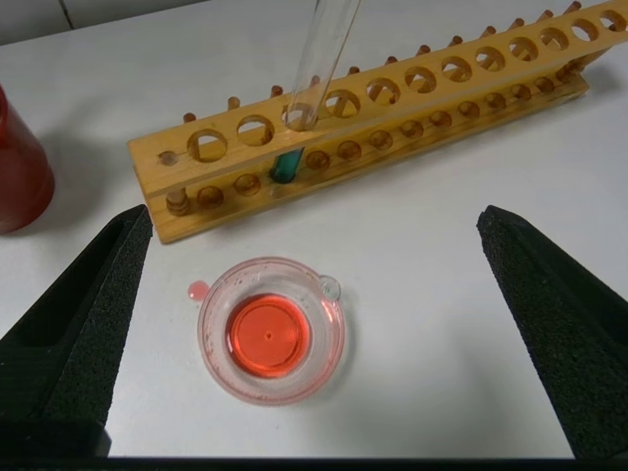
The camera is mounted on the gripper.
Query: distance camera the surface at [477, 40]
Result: 0.303 m from the camera.
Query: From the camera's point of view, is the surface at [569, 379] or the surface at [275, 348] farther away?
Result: The surface at [275, 348] is the farther one.
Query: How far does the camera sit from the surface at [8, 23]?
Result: Its depth is about 0.327 m.
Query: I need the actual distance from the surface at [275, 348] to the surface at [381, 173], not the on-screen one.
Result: Roughly 0.170 m in a straight line.
